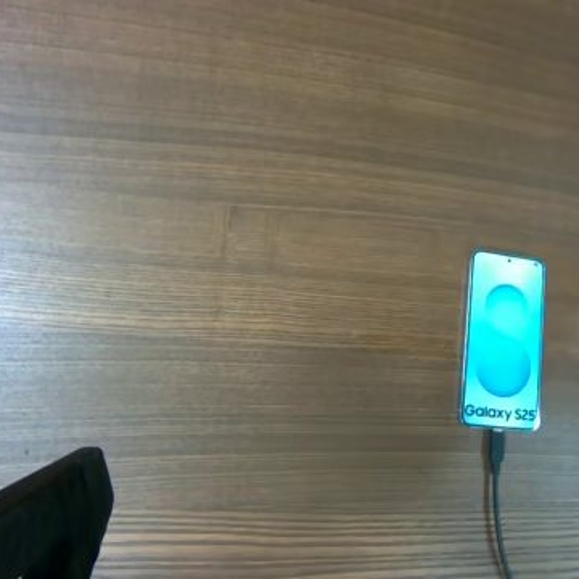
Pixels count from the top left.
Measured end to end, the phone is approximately 14.3 cm.
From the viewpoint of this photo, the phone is 43.0 cm away.
